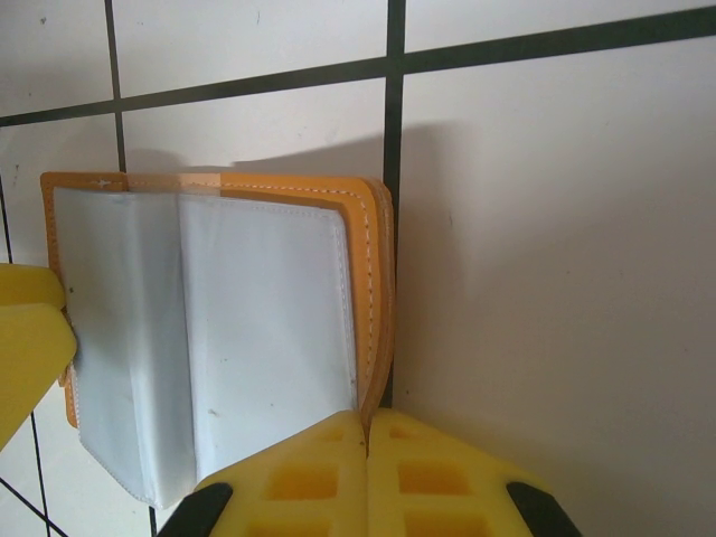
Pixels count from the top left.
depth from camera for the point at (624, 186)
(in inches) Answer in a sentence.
The point at (624, 186) has a depth from the camera of 2.7 in.
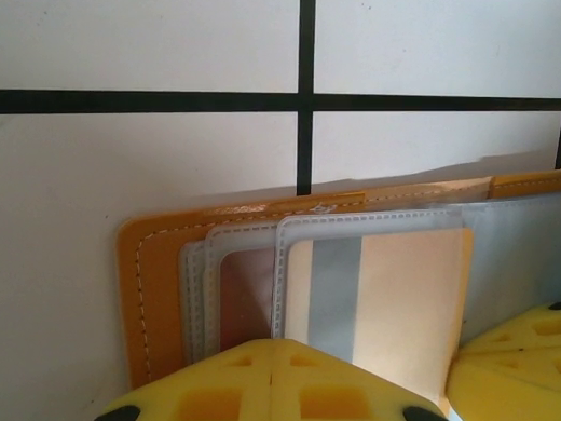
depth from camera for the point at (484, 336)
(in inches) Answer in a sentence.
The point at (484, 336) has a depth from the camera of 5.3 in.
